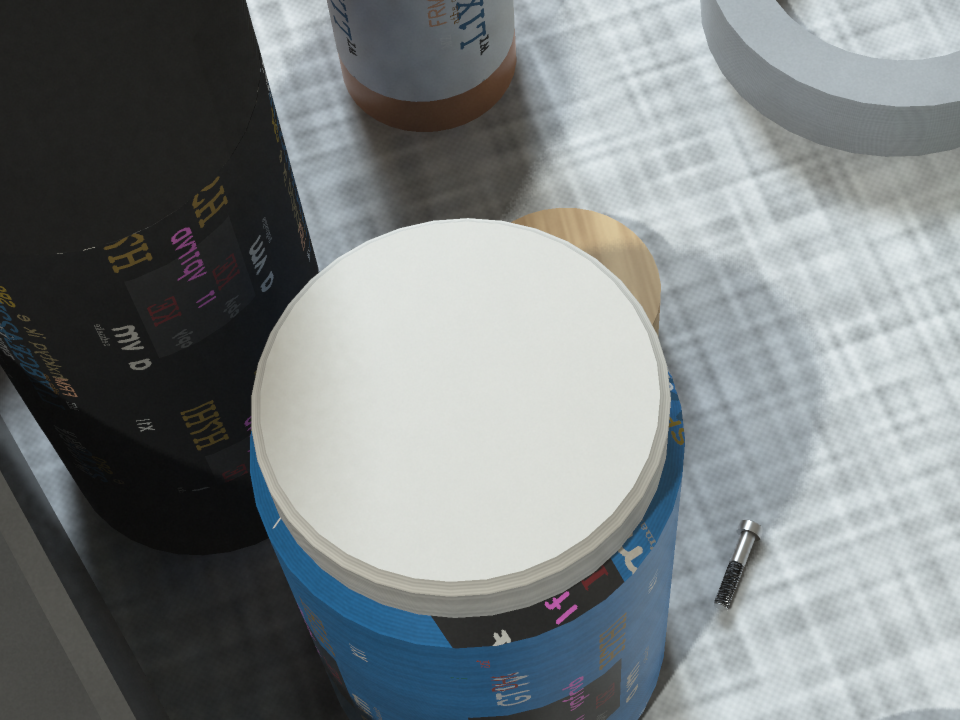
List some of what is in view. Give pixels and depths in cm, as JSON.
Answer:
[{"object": "bolt", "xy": [737, 562], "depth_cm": 45.0}]

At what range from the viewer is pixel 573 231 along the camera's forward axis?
0.47 meters

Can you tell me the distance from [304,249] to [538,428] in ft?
0.31

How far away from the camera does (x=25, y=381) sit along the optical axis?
0.39 metres

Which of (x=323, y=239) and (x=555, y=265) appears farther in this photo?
(x=323, y=239)

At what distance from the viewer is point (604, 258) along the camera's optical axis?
467 millimetres

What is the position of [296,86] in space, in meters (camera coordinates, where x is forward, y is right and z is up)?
(0.530, -0.053, 0.080)

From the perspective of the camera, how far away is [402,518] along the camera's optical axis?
320 millimetres

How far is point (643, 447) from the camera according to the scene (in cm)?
32.4

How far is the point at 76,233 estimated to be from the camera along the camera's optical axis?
12.84 inches

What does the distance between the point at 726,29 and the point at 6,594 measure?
24.6cm

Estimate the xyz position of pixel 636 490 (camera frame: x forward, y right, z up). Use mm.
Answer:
(321, 28, -23)

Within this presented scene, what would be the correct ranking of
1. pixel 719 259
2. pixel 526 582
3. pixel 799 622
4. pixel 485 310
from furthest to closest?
pixel 719 259 > pixel 799 622 > pixel 485 310 > pixel 526 582

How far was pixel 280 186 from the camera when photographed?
370mm

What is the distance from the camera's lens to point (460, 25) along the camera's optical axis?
482 millimetres

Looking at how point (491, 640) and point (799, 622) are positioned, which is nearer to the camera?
point (491, 640)

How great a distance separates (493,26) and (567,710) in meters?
0.20

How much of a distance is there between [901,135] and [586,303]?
0.19 meters
